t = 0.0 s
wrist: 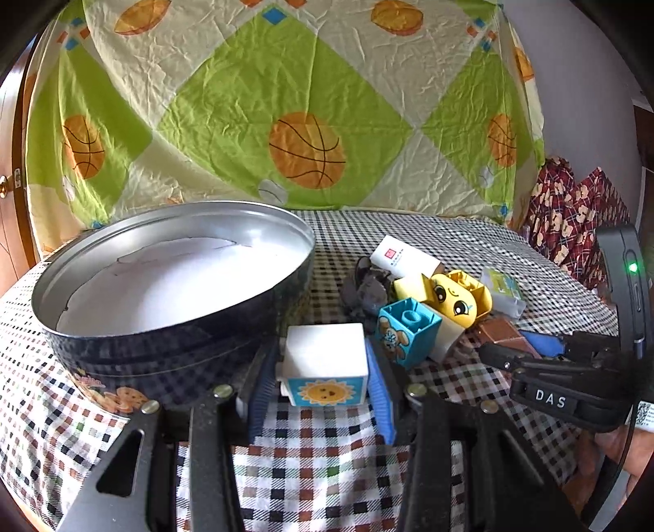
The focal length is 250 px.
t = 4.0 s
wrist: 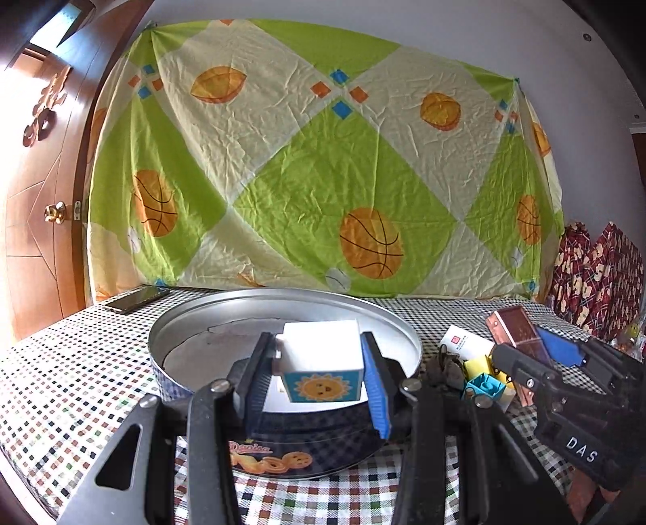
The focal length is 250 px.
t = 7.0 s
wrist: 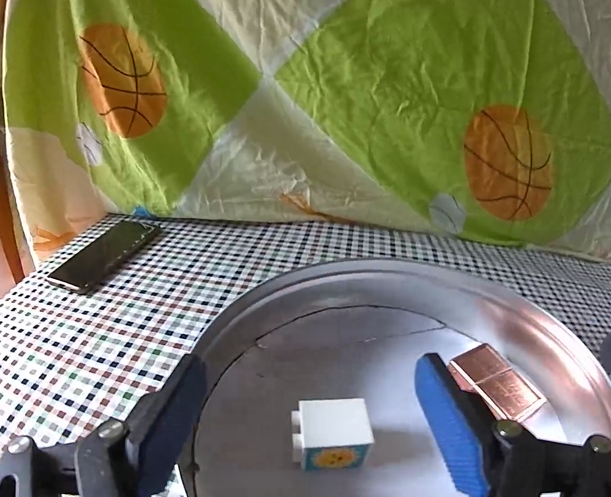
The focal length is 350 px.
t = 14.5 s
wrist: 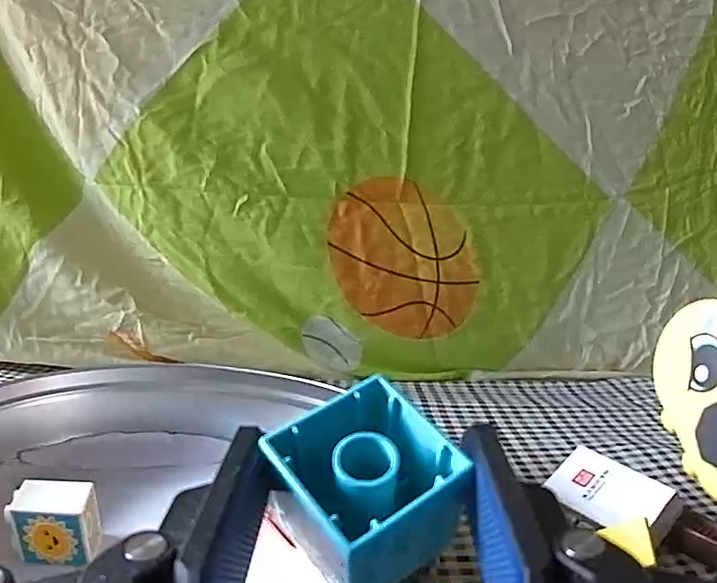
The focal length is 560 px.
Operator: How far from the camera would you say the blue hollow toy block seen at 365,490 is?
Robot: 103 millimeters.
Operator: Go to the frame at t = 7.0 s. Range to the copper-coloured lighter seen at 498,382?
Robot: 207 millimeters.
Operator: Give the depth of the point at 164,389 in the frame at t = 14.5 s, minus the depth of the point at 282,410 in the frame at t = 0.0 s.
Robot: 220 millimeters.
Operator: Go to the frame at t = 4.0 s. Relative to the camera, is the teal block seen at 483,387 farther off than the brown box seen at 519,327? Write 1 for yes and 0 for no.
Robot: 1
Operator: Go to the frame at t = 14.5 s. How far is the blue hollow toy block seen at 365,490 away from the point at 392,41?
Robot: 490 millimeters.
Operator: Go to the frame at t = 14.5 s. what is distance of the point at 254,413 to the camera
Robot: 347 millimeters.
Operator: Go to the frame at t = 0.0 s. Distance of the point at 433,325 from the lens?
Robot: 147 millimeters.
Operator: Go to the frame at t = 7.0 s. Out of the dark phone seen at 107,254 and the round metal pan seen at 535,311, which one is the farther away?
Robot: The dark phone.
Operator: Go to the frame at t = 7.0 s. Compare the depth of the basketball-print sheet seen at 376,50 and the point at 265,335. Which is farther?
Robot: The basketball-print sheet seen at 376,50.
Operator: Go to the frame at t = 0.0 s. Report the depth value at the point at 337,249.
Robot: 347 millimeters.
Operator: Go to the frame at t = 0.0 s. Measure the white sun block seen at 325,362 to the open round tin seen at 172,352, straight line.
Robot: 70 millimeters.
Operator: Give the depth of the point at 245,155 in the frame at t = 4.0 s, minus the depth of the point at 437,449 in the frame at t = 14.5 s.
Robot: 359 millimeters.
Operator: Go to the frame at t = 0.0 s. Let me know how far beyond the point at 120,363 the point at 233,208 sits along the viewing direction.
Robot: 205 millimeters.
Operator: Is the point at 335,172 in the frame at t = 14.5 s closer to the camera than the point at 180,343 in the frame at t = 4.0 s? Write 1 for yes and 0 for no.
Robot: 0
